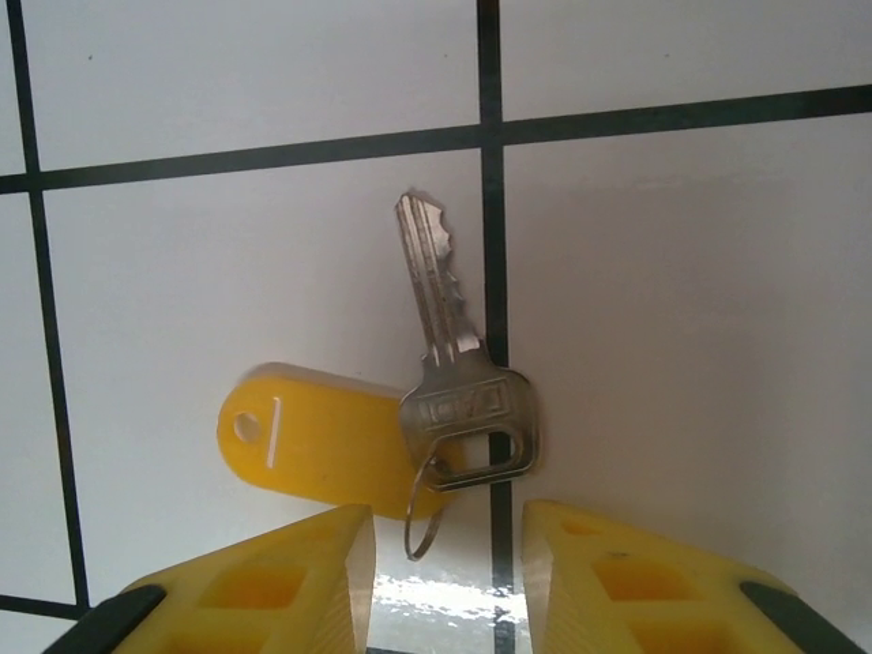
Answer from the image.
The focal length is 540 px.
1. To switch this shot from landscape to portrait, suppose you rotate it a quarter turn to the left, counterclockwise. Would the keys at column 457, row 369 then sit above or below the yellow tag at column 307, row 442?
Above
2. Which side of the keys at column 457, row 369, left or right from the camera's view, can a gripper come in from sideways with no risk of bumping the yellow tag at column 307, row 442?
Right
